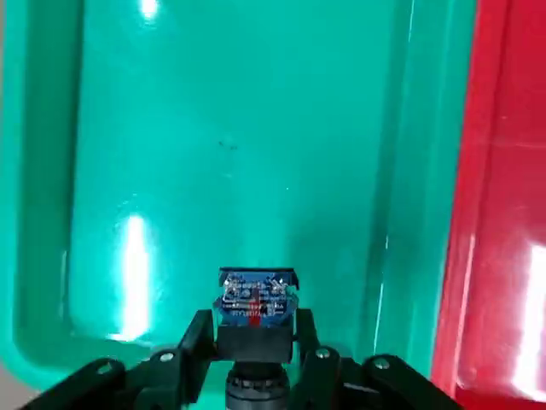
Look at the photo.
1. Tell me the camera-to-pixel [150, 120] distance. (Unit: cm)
About 21.8 centimetres.
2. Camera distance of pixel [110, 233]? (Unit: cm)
About 22.5 centimetres.
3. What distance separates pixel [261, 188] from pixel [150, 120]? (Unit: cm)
About 8.7 centimetres.
